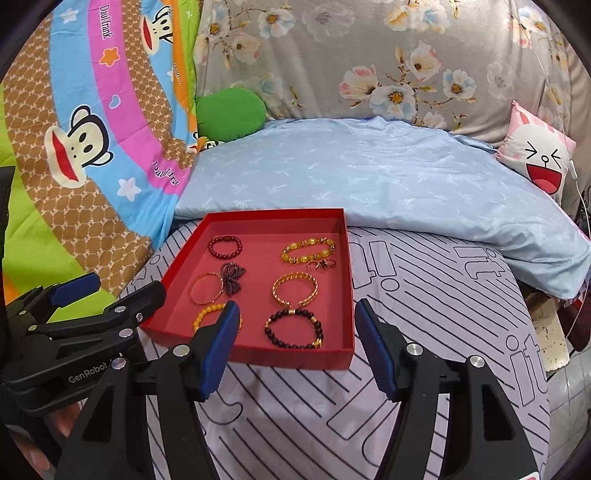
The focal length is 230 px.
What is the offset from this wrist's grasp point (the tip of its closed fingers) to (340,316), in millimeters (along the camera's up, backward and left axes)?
(-44, -129, -51)

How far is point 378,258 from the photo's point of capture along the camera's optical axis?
0.328m

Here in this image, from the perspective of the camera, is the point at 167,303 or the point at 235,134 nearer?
the point at 167,303

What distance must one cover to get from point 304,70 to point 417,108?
540 mm

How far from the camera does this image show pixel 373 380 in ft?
0.639

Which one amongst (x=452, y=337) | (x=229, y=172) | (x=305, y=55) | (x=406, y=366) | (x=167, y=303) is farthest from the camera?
(x=305, y=55)

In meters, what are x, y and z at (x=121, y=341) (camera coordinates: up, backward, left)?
(-0.039, -0.069, 0.073)

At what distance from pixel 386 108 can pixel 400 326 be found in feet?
3.301

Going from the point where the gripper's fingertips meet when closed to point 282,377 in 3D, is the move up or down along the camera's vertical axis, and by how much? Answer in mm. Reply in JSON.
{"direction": "down", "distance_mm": 95}

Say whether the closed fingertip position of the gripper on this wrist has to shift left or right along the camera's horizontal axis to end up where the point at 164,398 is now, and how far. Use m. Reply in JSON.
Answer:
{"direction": "left", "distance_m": 0.041}

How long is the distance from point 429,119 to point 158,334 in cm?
121.7

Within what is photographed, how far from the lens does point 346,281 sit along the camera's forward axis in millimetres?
278

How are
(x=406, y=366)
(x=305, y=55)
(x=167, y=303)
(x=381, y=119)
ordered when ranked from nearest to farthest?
(x=406, y=366) < (x=167, y=303) < (x=305, y=55) < (x=381, y=119)

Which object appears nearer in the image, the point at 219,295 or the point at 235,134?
the point at 219,295

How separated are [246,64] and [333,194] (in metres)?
0.909

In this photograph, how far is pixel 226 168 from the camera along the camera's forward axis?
58.5 cm

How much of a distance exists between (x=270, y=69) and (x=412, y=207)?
0.932m

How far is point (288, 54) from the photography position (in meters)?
0.742

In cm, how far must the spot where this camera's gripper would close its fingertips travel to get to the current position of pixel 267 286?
18.4

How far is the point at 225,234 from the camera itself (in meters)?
0.410

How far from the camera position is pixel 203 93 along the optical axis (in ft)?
2.712

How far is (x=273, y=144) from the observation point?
725 millimetres

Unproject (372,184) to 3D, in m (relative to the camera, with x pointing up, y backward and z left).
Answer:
(0.132, -0.444, -0.156)

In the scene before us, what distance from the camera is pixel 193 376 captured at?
64 mm

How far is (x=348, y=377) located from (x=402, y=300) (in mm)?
122

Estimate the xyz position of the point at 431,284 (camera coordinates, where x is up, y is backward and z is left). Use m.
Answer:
(-0.049, -0.278, -0.188)

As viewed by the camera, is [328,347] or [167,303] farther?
[167,303]
